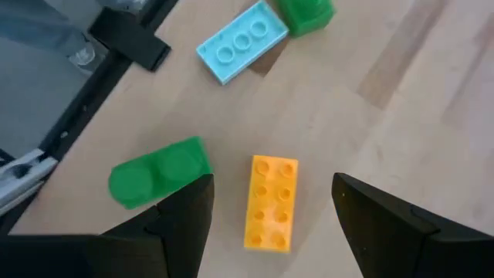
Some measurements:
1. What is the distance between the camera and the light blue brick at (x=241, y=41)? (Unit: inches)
7.3 in
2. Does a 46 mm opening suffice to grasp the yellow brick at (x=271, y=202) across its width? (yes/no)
Yes
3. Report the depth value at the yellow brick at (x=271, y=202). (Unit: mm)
167 mm
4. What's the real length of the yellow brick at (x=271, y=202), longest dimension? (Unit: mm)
62 mm
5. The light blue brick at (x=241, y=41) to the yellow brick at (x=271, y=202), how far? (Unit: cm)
11.8 cm
